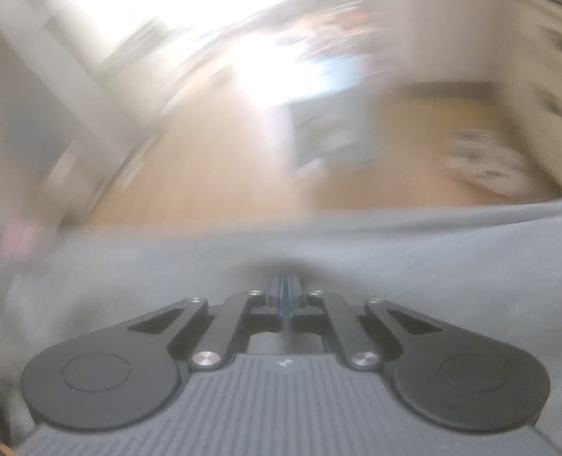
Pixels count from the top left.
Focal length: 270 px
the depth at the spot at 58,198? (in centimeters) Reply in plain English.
Looks like 107.0 cm.

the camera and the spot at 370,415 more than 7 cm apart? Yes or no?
No

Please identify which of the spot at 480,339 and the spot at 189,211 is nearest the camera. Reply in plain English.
That's the spot at 480,339.

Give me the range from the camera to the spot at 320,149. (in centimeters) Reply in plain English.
Roughly 73.8 cm from the viewpoint.

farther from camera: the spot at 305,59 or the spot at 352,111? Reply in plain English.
The spot at 305,59, it's more distant.

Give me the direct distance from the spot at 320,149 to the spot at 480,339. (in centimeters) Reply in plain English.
I'd say 73.1 cm.

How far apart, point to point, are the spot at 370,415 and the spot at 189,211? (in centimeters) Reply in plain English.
Just about 95.6 cm.

